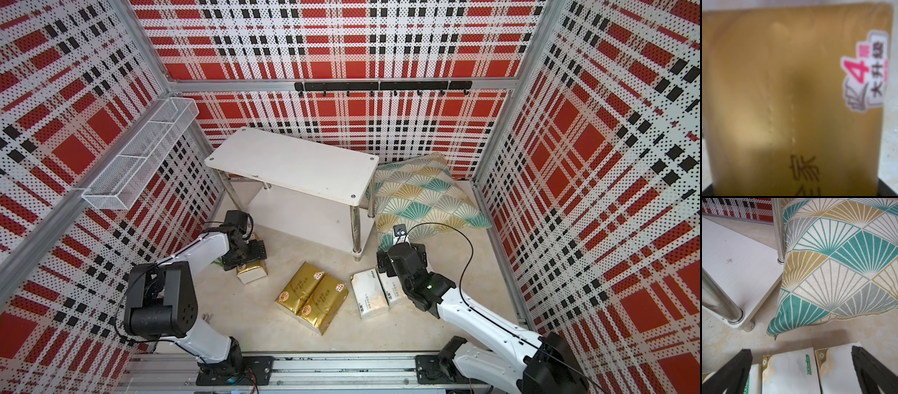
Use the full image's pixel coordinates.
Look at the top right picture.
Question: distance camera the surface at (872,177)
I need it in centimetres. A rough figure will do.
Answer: Depth: 6 centimetres.

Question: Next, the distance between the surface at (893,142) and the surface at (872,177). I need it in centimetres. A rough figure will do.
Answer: My estimate is 8 centimetres.

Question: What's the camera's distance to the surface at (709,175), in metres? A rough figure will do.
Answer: 0.14 metres or so.

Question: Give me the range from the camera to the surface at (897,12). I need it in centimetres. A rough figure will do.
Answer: 11 centimetres.

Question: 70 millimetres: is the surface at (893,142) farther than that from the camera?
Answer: Yep.

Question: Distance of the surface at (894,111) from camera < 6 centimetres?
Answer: Nope.

